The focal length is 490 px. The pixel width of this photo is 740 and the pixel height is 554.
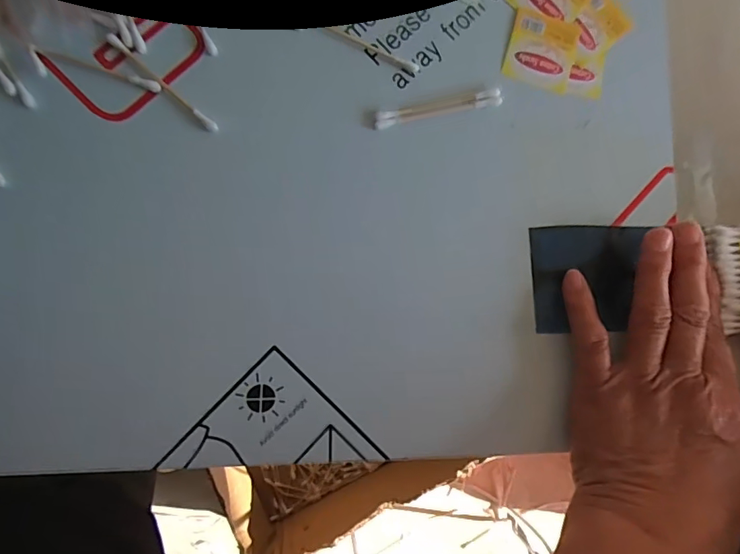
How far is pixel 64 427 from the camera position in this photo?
1.096 ft

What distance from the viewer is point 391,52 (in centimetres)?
27.4

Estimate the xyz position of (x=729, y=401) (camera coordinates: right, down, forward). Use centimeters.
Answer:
(17.6, 6.1, 23.9)

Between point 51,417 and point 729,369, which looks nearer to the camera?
point 729,369

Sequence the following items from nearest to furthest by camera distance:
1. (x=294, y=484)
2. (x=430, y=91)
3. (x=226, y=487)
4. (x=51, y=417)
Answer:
(x=430, y=91) → (x=51, y=417) → (x=226, y=487) → (x=294, y=484)

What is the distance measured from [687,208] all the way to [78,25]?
0.347 meters

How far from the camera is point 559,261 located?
0.277 m

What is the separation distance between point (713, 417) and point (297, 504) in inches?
21.75

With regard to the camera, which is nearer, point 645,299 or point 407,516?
point 645,299

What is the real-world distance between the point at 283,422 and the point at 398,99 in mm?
185

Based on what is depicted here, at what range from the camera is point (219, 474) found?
0.555 metres

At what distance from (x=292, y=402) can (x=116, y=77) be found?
0.626ft

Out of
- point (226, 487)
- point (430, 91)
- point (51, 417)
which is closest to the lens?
point (430, 91)

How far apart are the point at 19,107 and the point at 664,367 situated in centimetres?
35.0

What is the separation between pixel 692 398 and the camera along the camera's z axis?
0.239 metres

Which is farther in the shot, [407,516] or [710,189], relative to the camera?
[407,516]

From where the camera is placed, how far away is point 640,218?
11.10 inches

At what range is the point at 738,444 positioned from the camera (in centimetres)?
23.2

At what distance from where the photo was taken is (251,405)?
24.9 cm

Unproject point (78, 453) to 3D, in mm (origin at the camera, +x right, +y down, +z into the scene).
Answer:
(-203, 123, 340)

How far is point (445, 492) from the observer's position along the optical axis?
70.4 cm

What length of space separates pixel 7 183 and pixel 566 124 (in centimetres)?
30.1

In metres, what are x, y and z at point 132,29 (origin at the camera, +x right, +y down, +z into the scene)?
(-0.123, -0.128, 0.253)
